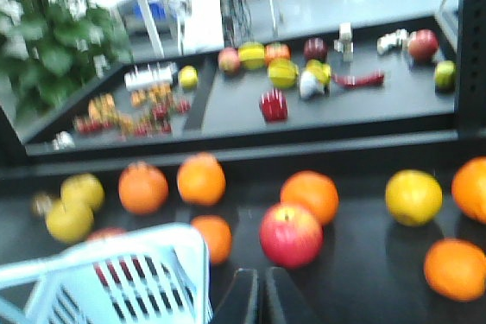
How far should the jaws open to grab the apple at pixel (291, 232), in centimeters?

9.9 centimeters

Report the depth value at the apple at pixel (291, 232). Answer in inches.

24.6 inches

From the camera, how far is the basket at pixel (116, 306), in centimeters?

60.0 centimeters

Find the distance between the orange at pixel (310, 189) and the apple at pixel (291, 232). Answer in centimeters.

10.0 centimeters

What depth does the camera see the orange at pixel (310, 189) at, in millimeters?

692 millimeters

